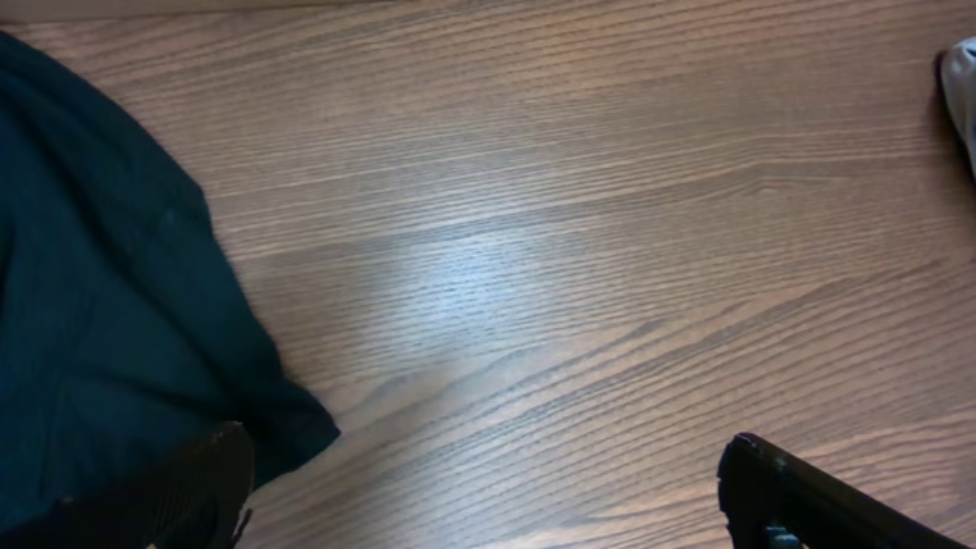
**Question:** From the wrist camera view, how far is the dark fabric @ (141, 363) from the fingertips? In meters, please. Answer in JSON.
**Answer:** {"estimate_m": 0.27}

